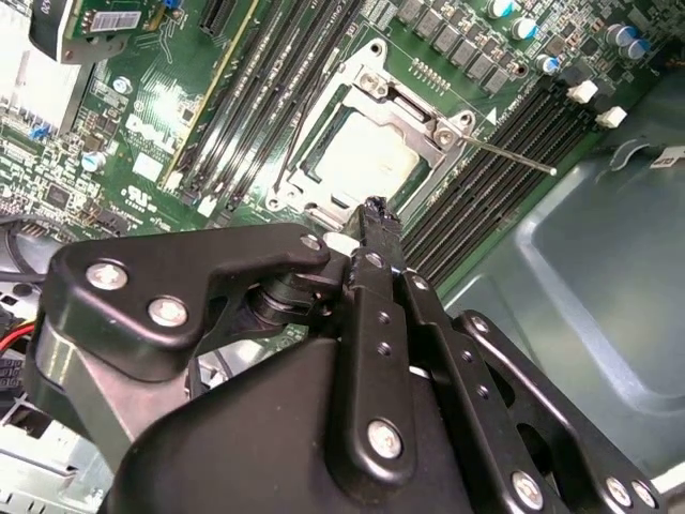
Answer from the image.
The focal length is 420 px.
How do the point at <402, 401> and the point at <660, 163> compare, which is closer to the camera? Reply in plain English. Closer: the point at <402, 401>
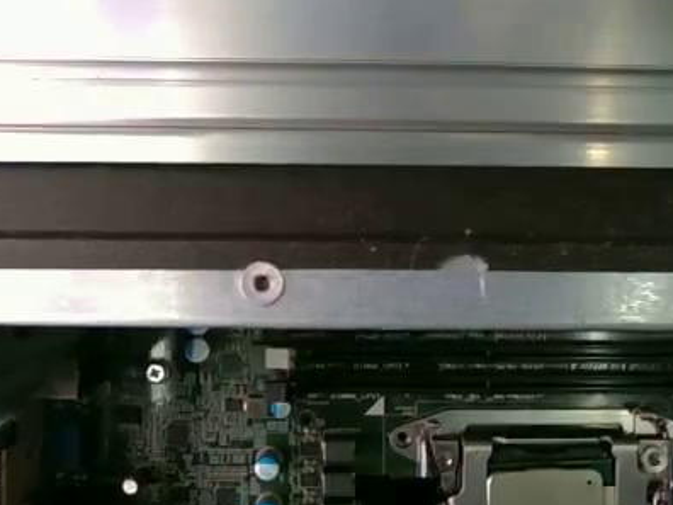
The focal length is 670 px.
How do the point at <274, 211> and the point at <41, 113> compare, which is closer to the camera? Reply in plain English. Closer: the point at <274, 211>
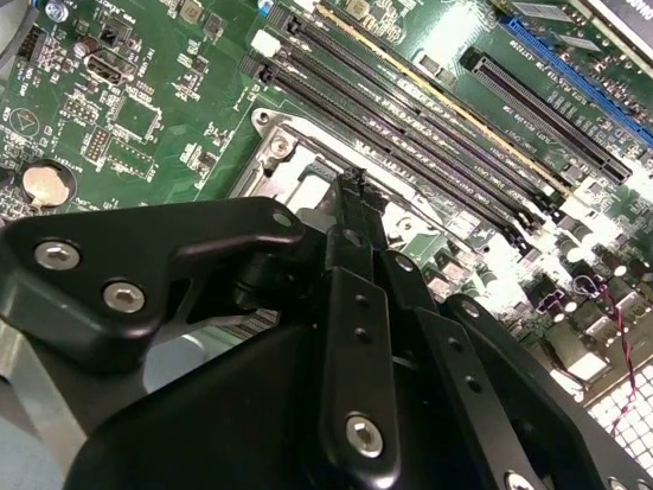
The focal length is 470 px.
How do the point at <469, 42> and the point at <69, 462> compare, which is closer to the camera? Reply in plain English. Closer: the point at <69, 462>
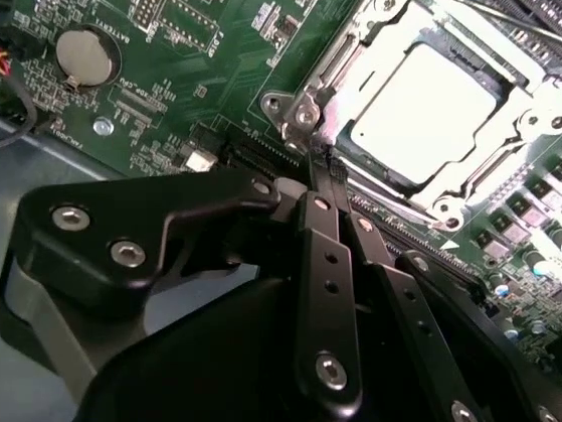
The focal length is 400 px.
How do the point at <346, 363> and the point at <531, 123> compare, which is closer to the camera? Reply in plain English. Closer: the point at <346, 363>
